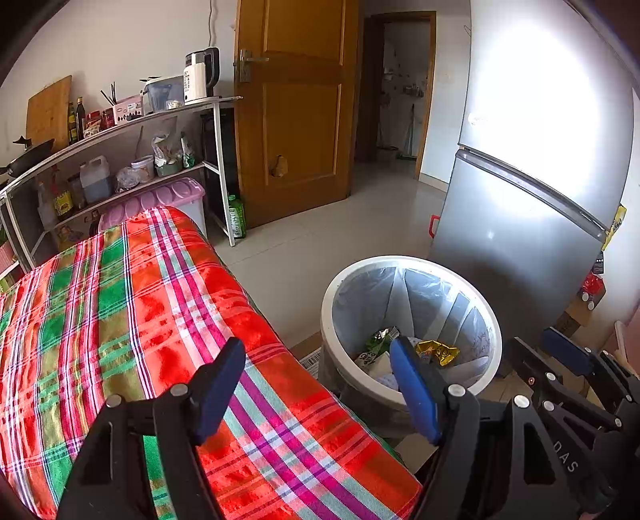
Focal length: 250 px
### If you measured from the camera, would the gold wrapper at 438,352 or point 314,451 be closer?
Point 314,451

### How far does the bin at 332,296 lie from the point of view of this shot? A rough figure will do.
~0.30 meters

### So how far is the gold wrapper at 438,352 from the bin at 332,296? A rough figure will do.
~0.19 meters

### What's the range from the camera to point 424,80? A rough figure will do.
~2.39 meters

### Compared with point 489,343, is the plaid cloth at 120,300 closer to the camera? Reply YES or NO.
YES

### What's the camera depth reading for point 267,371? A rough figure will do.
~0.17 meters

